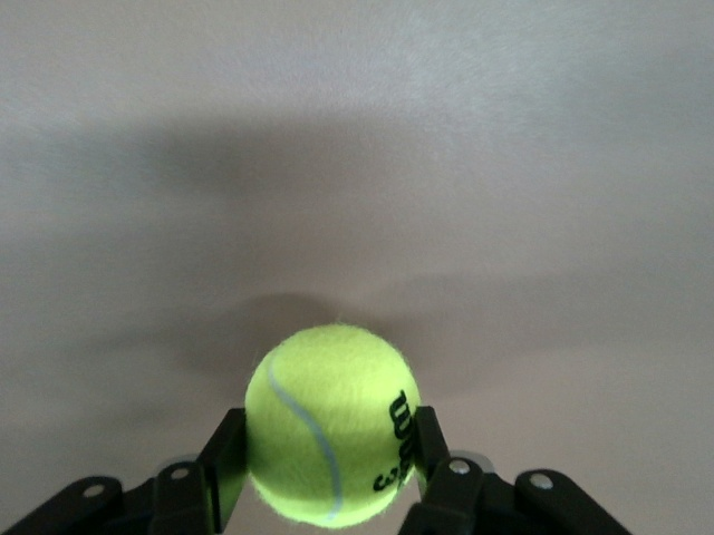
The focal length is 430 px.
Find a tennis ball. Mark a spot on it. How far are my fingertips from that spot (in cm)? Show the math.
Where the fingertips would meet: pixel (331, 426), depth ~ 16.4 cm
Tennis ball: pixel (331, 424), depth ~ 12.6 cm
Forward = object depth - fingertip depth = 12.6 - 16.4 = -3.8 cm
Right of the fingertips ~ 0.3 cm
Down from the fingertips ~ -1.5 cm
Straight-line distance = sqrt(forward**2 + right**2 + down**2) = sqrt((-3.8)**2 + 0.3**2 + (-1.5)**2) = 4.1 cm
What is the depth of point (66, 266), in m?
0.201
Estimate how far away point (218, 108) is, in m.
0.181
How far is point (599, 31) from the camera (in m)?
0.175
